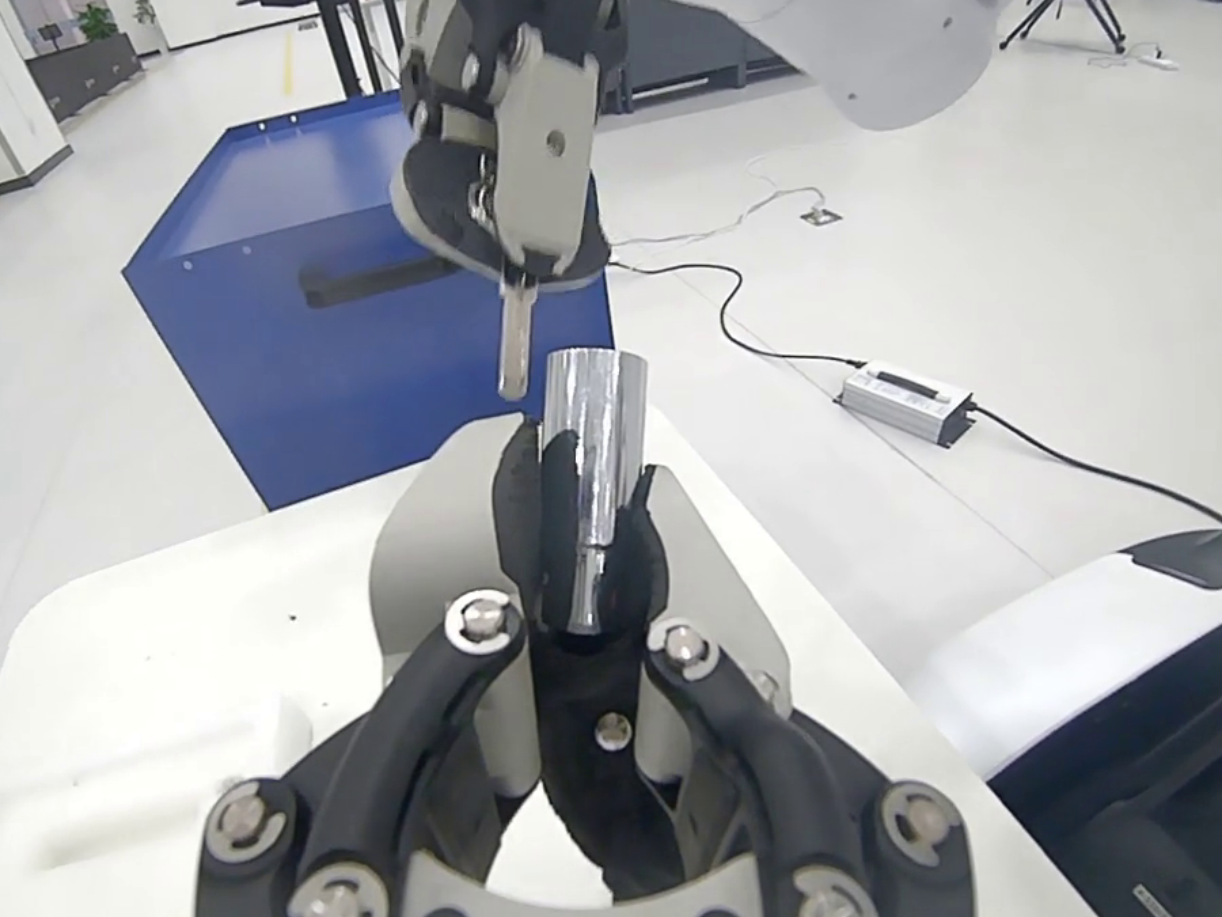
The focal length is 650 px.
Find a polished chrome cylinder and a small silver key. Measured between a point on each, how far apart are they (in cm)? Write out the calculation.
Polished chrome cylinder: at (596, 390), depth ≈ 11.5 cm
Small silver key: at (517, 291), depth ≈ 16.4 cm
Offset in the image plane ≈ 3.8 cm
Depth offset = 16.4 - 11.5 = 4.9 cm
Total distance = √(offset in the image plane² + depth offset²) = √(3.8² + 4.9²) = 6.2 cm
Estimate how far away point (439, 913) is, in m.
0.061
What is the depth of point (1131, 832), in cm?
58.8
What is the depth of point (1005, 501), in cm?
128.9
